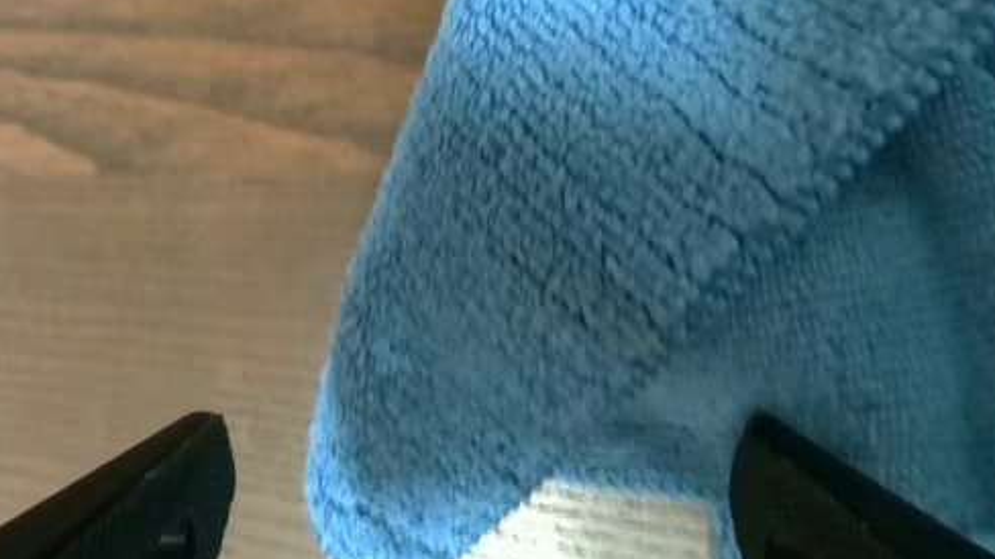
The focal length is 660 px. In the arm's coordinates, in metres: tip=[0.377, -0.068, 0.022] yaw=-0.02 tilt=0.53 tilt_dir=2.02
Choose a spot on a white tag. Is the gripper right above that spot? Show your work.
White tag: pixel (586, 535)
Where the gripper would land: (478, 440)
Gap right in the picture ≈ 0.014 m
Gap up in the picture ≈ -0.026 m
Picture right, in the arm's axes = (cos(yaw), sin(yaw)) = (cos(-0.02), sin(-0.02)) = (1.000, -0.020)
Picture up, in the arm's axes = (-sin(yaw), cos(yaw)) = (0.020, 1.000)
Move = gap right × picture right + gap up × picture up = 0.014 × (1.000, -0.020) + (-0.026) × (0.020, 1.000) = (0.013, -0.026) m
New position = tip + move = (0.377, -0.068) + (0.013, -0.026) = (0.390, -0.094) m
Length of the move = √(0.013² + (-0.026)²) = 0.029 m
Lined up (within 0.02 m)? 0.029 ≥ 0.02, so no
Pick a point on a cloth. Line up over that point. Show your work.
Cloth: pixel (749, 202)
Where the gripper would land: (478, 440)
Gap right in the picture ≈ 0.036 m
Gap up in the picture ≈ 0.036 m
Picture right, in the arm's axes = (cos(yaw), sin(yaw)) = (cos(-0.02), sin(-0.02)) = (1.000, -0.020)
Picture up, in the arm's axes = (-sin(yaw), cos(yaw)) = (0.020, 1.000)
Move = gap right × picture right + gap up × picture up = 0.036 × (1.000, -0.020) + 0.036 × (0.020, 1.000) = (0.037, 0.035) m
New position = tip + move = (0.377, -0.068) + (0.037, 0.035) = (0.414, -0.033) m
Length of the move = √(0.037² + 0.035²) = 0.051 m
Lined up to begin with (within 0.02 m)? 0.051 ≥ 0.02, so no
